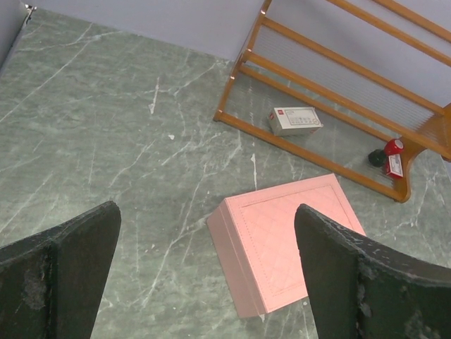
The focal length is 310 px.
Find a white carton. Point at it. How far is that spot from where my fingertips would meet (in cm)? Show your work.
Where the fingertips would meet: pixel (206, 207), depth ≈ 14.9 cm
White carton: pixel (293, 120), depth ≈ 67.0 cm
Ahead = object depth - fingertip depth = 67.0 - 14.9 = 52.1 cm
Right of the fingertips ≈ 17.0 cm
Down from the fingertips ≈ -12.9 cm
Distance = √(ahead² + right² + down²) = √(52.1² + 17.0² + (-12.9)²) = 56.3 cm
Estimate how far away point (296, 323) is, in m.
0.52
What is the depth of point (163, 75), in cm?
68.2
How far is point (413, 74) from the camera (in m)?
0.70
